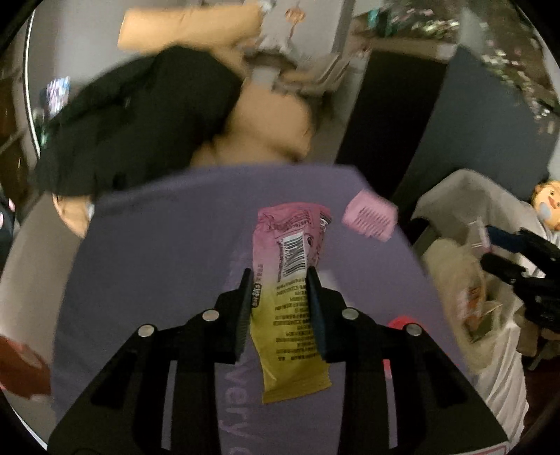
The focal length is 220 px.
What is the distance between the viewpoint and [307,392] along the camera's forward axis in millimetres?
83

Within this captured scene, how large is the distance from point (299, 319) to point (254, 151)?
1.585 ft

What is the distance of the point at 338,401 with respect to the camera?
0.152m

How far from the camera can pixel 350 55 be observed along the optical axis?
2.416 metres

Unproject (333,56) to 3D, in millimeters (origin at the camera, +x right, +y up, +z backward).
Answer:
(567, 1699, -1632)

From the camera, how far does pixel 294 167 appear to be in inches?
16.93

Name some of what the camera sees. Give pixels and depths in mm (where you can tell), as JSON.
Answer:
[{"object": "purple table", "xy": [158, 263], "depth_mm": 244}, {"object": "white trash bag", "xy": [465, 291]}]

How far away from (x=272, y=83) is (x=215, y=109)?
2.272 meters

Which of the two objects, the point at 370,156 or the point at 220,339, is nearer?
the point at 220,339

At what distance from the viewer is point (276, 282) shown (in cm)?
11.4

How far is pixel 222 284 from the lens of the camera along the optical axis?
9.35 inches

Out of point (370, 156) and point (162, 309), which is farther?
point (370, 156)

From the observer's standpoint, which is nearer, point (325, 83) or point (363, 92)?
point (363, 92)

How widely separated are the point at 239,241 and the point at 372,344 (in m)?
0.241

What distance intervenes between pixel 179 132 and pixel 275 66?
2399 millimetres

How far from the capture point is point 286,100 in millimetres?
486

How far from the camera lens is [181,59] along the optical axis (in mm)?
473

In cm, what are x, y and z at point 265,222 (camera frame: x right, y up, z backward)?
(-0.9, 0.2, -15.2)
